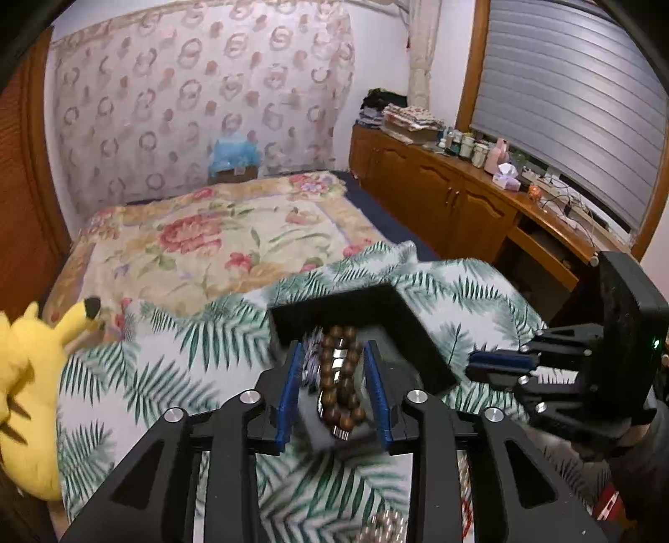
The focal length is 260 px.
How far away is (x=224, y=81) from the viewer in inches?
48.44

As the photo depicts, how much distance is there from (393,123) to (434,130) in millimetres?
288

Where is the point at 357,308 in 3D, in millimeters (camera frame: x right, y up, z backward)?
(24, -24, -262)

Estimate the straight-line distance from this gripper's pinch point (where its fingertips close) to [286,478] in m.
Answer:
0.132

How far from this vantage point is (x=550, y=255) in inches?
33.26

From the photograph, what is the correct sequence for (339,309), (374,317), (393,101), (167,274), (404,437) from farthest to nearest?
1. (393,101)
2. (167,274)
3. (374,317)
4. (339,309)
5. (404,437)

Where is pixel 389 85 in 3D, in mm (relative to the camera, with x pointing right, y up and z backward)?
(469, 1691, -1673)

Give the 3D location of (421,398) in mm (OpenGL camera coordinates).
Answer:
(29, -38, -77)

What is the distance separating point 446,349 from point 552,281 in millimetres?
1323

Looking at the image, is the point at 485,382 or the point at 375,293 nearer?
the point at 485,382

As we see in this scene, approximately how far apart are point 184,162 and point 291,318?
6.110 ft

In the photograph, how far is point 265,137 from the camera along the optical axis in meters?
1.658

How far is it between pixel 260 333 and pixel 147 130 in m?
1.862

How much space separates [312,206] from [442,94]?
4.847ft

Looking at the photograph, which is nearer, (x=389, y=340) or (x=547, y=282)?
(x=389, y=340)

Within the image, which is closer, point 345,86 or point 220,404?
point 220,404

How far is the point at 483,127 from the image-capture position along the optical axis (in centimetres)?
133.5

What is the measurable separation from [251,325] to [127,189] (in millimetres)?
1936

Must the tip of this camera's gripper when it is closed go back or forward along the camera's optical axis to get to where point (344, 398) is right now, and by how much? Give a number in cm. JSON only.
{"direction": "forward", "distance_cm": 7.0}

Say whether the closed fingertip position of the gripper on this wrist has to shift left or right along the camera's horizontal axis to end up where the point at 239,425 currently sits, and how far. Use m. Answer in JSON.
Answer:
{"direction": "left", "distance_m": 0.028}

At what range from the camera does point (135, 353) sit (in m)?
0.213

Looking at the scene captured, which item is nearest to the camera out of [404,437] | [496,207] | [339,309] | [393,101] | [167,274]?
[404,437]

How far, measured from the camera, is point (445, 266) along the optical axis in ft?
1.275

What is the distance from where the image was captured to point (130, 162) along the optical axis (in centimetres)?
123.7

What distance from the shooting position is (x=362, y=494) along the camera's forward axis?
0.516 feet

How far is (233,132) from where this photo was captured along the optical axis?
5.016 ft

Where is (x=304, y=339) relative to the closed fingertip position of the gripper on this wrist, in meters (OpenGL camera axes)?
(-0.029, -0.019, -0.117)
